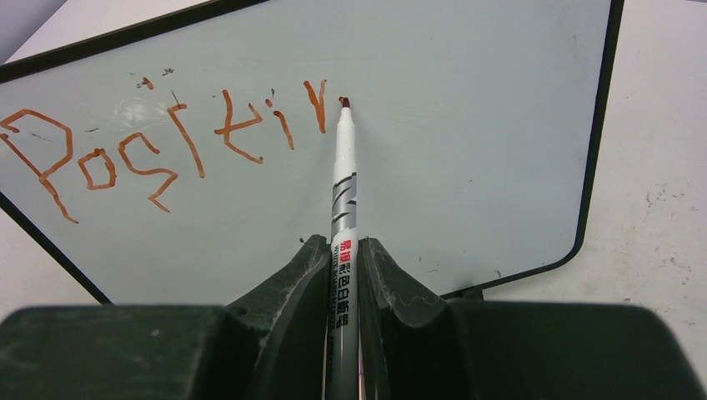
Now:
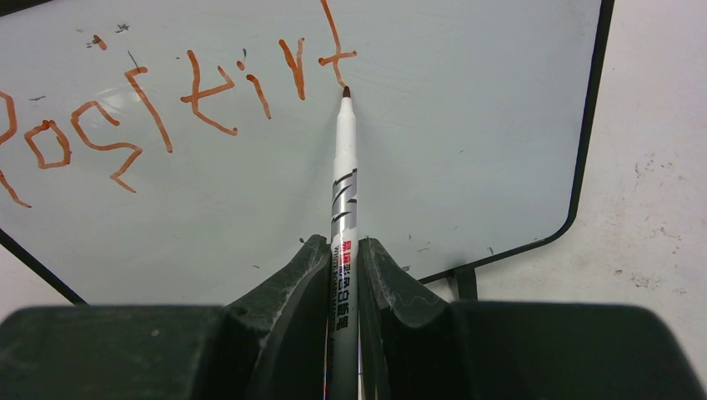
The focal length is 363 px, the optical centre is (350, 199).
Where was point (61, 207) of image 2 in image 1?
[103, 223]
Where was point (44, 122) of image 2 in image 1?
[96, 150]
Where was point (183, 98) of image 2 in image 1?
[216, 131]
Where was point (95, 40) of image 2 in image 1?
[144, 81]
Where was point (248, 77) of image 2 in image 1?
[274, 113]
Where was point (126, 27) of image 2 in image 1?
[171, 70]
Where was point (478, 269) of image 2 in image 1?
[485, 291]
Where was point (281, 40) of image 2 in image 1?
[305, 81]
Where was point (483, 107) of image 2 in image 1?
[492, 142]
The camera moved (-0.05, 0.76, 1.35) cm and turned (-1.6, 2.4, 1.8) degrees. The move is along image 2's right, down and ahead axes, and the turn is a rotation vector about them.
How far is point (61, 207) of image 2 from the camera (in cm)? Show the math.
In image 1: (103, 223)
Lens distortion: small
With the camera's turn undone = (103, 223) rotated by (1.6, -2.4, -1.8) degrees = (81, 222)
Parallax in x = 81 - 61 = 20 px
Pixels from centre = 81 - 350 = -269 px
Depth = (focal length * move right - pixels from centre * move ahead) / parallax = (363 * (-0.05) - (-269) * 1.35) / 20 = (-18.15 - (-363.15)) / 20 = 345 / 20 = 17.2 cm
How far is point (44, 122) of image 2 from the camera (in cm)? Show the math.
In image 1: (96, 150)
Lens distortion: small
With the camera's turn undone = (96, 150) rotated by (1.6, -2.4, -1.8) degrees = (70, 146)
Parallax in x = 70 - 44 = 26 px
Pixels from centre = 70 - 350 = -280 px
Depth = (focal length * move right - pixels from centre * move ahead) / parallax = (363 * (-0.05) - (-280) * 1.35) / 26 = (-18.15 - (-378)) / 26 = 359.85 / 26 = 13.8 cm
